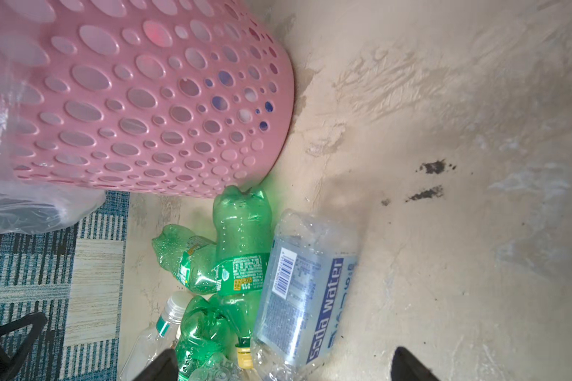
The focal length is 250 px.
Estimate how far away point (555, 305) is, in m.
0.128
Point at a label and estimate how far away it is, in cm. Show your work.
Location: (240, 271)
Endpoints: (240, 256), (245, 291)
Size in the image = √((245 − 240)² + (291 − 256)²) = 35 px
Actual size ≈ 3.0 cm
Distance from the camera = focal length × actual size ÷ size in the image = 250 × 3.0 ÷ 35 = 21.4 cm
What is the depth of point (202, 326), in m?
0.270
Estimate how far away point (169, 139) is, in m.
0.195
